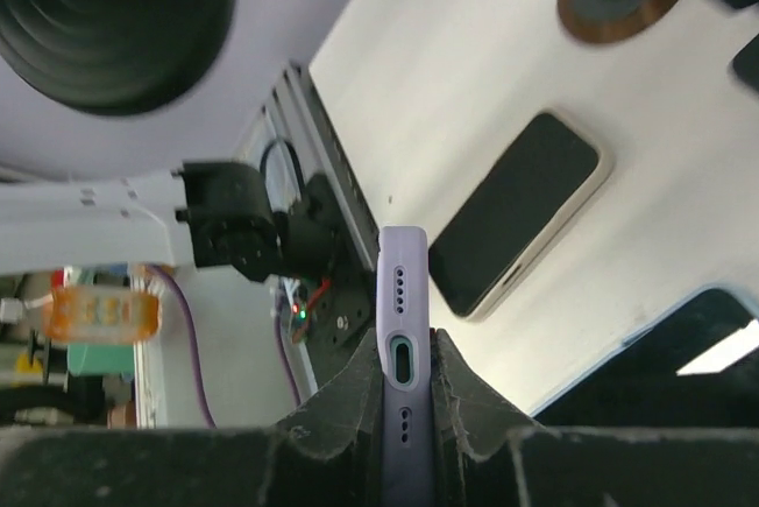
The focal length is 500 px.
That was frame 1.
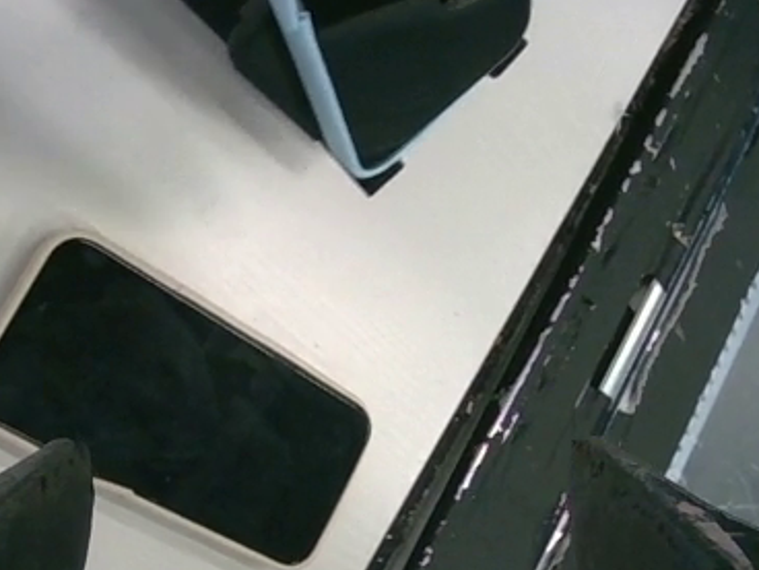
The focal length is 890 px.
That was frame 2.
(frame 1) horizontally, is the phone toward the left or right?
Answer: right
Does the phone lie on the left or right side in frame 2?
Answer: left
